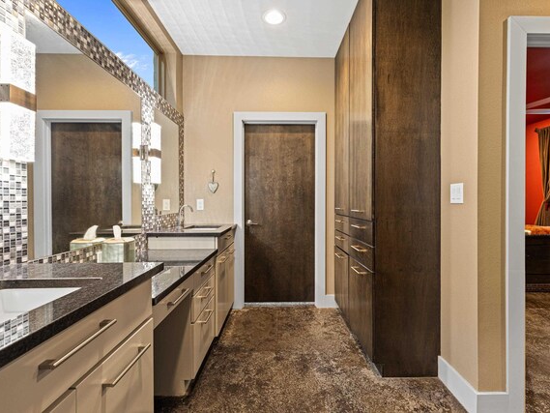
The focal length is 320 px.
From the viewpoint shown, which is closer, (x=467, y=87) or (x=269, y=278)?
(x=467, y=87)

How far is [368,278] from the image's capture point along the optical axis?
82.9 inches

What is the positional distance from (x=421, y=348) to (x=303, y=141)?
2.34 meters

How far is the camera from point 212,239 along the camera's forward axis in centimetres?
242

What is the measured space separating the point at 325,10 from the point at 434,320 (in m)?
2.51

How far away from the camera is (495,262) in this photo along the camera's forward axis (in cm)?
161

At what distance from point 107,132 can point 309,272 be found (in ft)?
8.07

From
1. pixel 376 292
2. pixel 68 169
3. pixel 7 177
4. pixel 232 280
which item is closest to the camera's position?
pixel 7 177

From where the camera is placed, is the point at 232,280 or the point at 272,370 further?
the point at 232,280

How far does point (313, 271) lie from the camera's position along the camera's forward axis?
140 inches

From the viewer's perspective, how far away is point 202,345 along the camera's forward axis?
206cm

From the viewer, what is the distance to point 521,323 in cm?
158

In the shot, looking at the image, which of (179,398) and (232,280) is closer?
(179,398)

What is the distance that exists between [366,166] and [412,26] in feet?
3.02

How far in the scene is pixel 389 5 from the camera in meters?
1.98

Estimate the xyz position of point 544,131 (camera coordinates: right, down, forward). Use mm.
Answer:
(4438, -1239, 5032)

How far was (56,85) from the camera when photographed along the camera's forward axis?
150cm

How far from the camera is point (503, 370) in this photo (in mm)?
1607

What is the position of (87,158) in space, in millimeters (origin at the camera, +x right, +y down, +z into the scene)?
(-1001, -258, 1741)

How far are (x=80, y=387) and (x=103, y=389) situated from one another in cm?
13

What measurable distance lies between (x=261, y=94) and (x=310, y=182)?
43.3 inches

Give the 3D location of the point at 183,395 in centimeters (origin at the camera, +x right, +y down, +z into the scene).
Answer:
(-52, 107, 183)

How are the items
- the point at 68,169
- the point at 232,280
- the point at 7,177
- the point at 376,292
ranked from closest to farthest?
the point at 7,177
the point at 68,169
the point at 376,292
the point at 232,280
